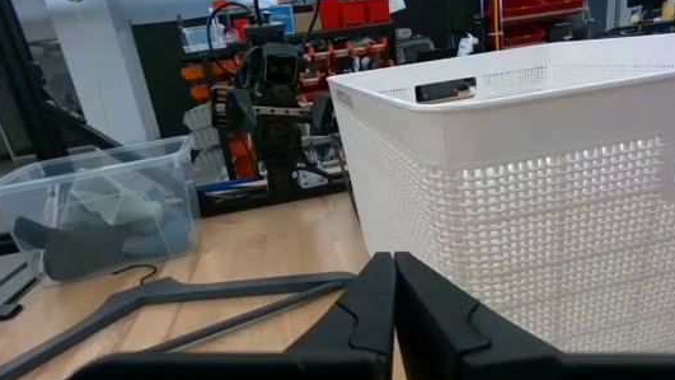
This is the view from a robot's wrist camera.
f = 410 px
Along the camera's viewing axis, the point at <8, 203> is 52 centimeters out.
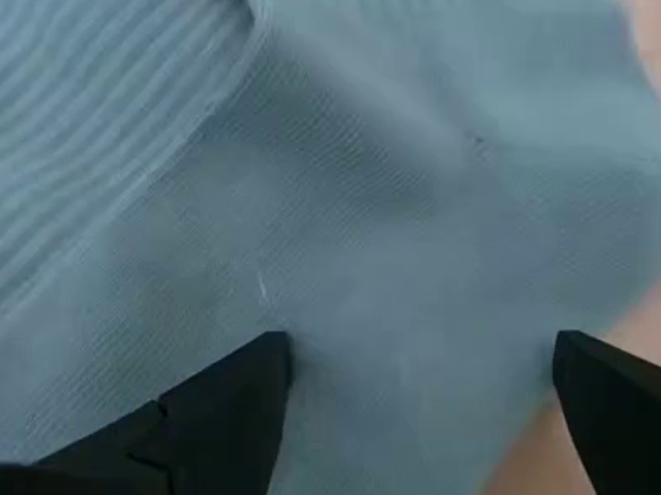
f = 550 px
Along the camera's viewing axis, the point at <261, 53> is 11 centimeters out.
